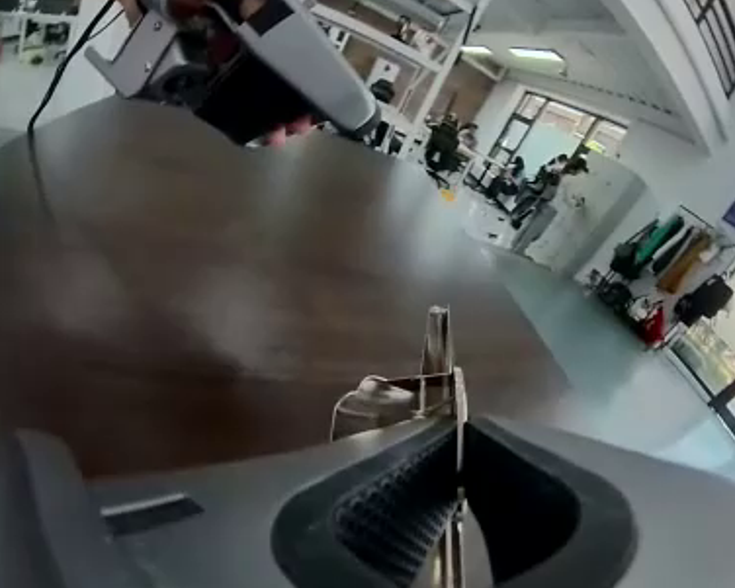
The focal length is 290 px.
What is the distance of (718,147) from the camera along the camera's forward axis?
1.600 meters

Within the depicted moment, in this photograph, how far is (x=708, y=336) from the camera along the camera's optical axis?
6.337 ft

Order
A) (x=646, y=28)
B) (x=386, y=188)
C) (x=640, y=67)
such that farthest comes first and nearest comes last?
(x=640, y=67), (x=646, y=28), (x=386, y=188)

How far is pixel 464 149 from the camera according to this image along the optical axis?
4309mm

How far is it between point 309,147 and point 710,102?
3.849m

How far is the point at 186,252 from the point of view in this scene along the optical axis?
0.300m

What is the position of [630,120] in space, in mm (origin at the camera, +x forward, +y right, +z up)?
(2732, 3663, 2603)

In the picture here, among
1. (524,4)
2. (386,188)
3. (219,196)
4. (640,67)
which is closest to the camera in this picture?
(219,196)

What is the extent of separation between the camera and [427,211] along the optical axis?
590mm

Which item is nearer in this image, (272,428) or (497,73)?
(272,428)

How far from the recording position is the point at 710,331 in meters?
1.914

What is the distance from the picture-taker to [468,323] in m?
0.359

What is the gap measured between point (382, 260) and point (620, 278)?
12.965 feet

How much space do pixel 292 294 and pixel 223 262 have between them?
7.9 cm

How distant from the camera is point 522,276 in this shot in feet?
9.014

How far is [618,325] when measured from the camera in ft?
8.598

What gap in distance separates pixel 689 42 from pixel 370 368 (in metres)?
3.349

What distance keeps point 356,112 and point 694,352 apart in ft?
14.167

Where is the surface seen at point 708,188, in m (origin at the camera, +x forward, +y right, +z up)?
(1.780, 3.801, 1.211)

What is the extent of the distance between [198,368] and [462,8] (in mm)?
2127

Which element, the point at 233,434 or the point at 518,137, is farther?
the point at 518,137

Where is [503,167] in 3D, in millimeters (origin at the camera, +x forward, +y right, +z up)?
(4946, 2511, 2482)
